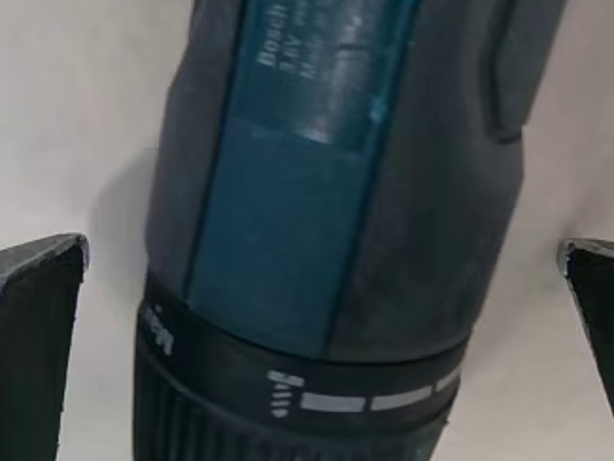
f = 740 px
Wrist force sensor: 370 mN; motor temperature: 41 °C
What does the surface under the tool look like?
A plain, pale surface.
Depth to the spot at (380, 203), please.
7.3cm
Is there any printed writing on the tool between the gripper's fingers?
Yes, there is.
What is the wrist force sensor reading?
The wrist force sensor reads 370 mN.
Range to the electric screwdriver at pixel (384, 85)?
6.8cm
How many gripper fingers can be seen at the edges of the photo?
Two.
